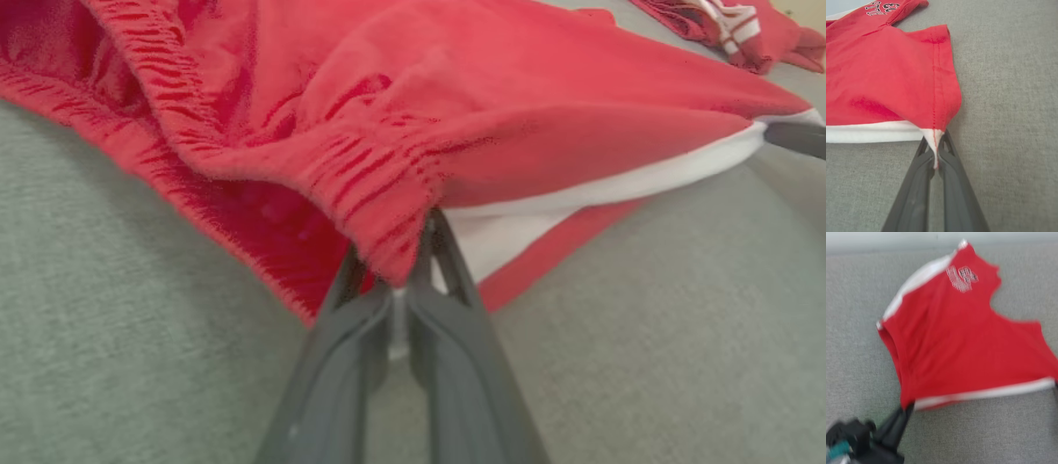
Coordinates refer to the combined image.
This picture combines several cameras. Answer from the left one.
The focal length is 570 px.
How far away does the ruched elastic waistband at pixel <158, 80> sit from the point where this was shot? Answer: 14.7 centimeters
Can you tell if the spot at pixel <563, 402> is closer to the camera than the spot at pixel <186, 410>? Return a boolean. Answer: false
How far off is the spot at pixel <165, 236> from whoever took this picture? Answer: 15.8 centimeters
